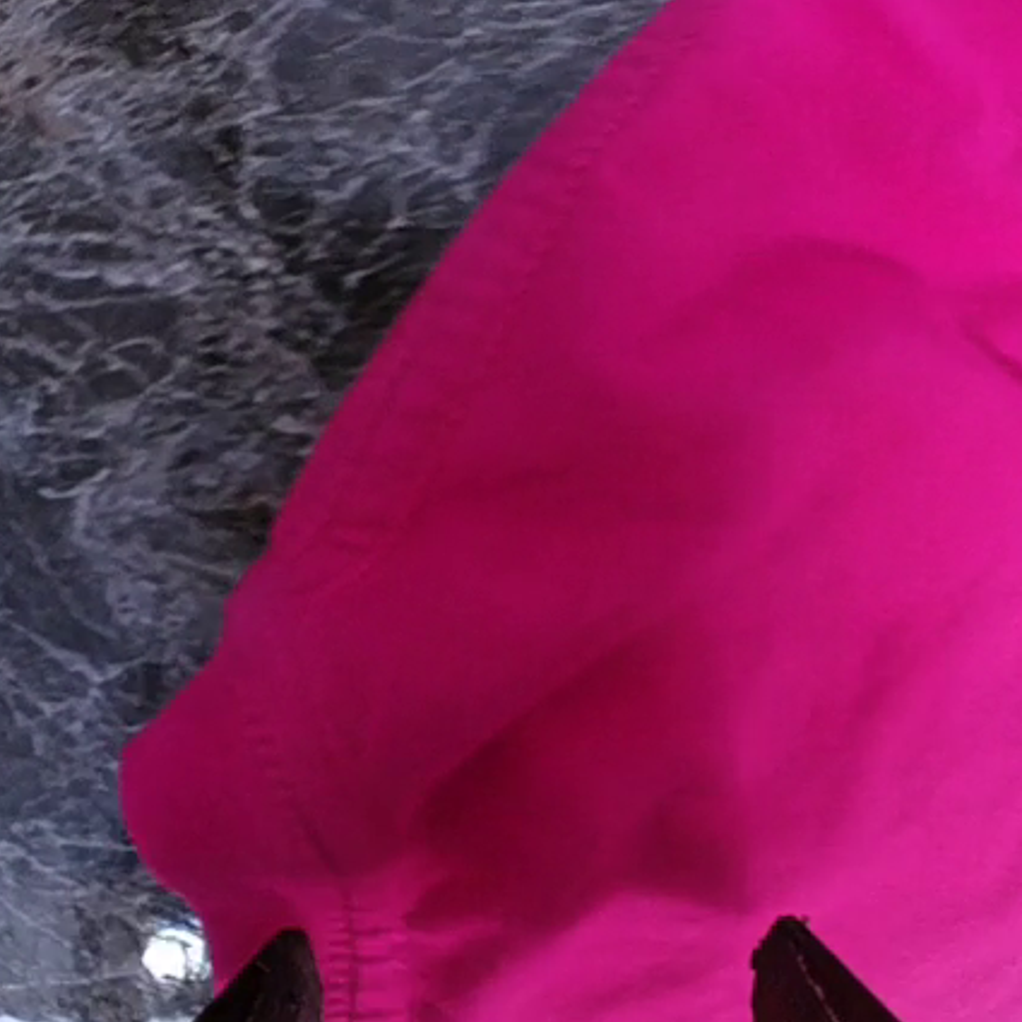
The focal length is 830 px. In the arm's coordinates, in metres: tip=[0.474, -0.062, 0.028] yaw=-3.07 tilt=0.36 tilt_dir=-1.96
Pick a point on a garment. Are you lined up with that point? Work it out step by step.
Garment: at (799, 532)
Spot straight below the gripper: (532, 943)
Offset right in the picture ≈ 0.034 m
Offset up in the picture ≈ 0.053 m
Picture right, in the arm's axes = (cos(yaw), sin(yaw)) = (cos(-3.07), sin(-3.07)) = (-0.997, -0.072)
Picture up, in the arm's axes = (-sin(yaw), cos(yaw)) = (0.072, -0.997)
Move = offset right × picture right + offset up × picture up = 0.034 × (-0.997, -0.072) + 0.053 × (0.072, -0.997) = (-0.030, -0.055) m
Target = tip + move = (0.474, -0.062) + (-0.030, -0.055) = (0.444, -0.117) m
Length of the move = √((-0.030)² + (-0.055)²) = 0.063 m
Lined up (within 0.02 m)? 0.063 ≥ 0.02, so no
